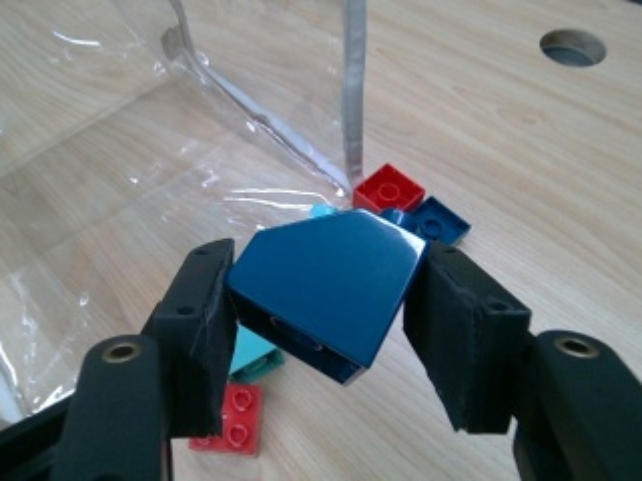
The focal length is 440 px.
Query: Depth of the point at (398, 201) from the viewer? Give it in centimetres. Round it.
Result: 28 centimetres.
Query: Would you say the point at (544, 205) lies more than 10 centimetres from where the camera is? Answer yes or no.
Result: Yes.
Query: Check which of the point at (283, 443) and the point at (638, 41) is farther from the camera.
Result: The point at (638, 41).
